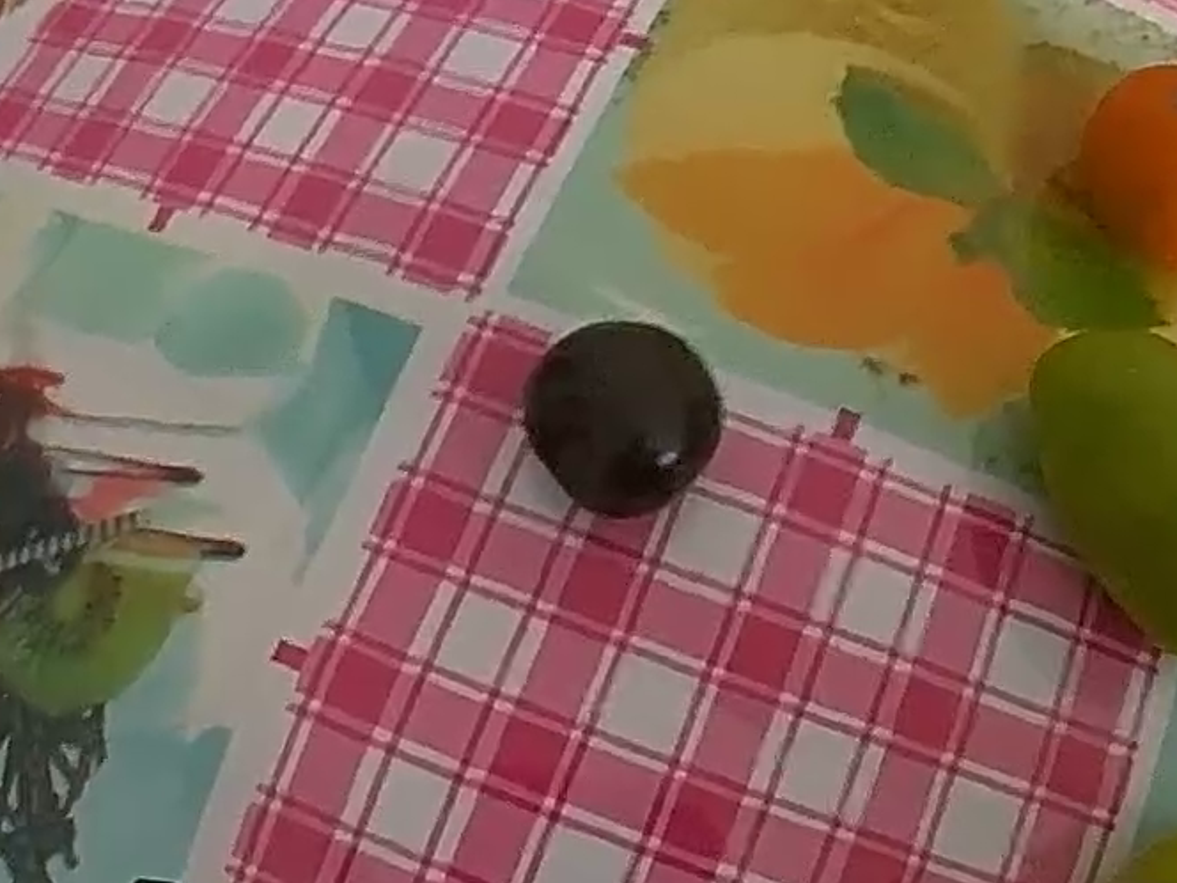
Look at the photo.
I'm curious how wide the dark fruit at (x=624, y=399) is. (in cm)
~2.6 cm
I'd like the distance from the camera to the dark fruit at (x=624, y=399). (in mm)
~142 mm
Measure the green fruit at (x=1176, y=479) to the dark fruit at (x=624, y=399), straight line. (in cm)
~7.5 cm
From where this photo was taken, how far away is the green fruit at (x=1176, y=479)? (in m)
~0.135 m
